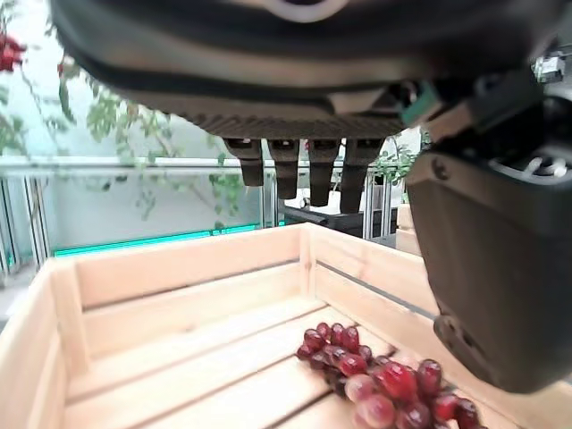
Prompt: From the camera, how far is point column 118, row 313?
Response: 31.7 centimeters

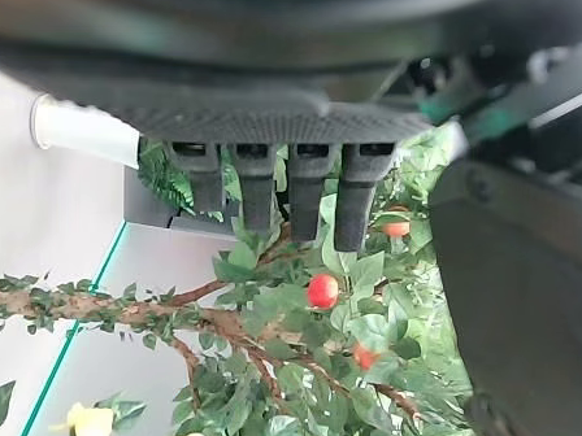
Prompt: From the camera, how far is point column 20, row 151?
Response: 158.1 centimeters

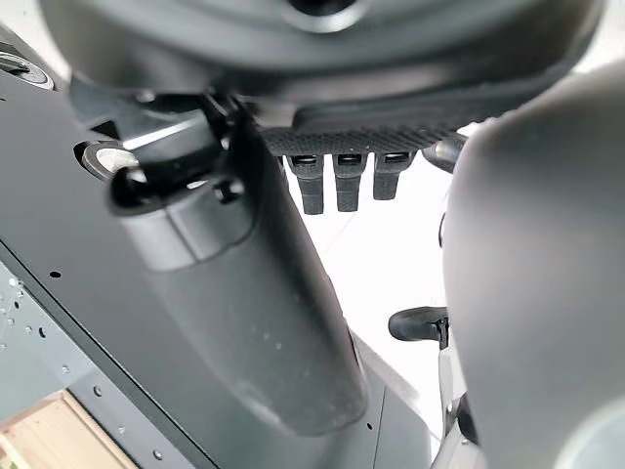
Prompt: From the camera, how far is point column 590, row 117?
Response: 9.8 centimeters

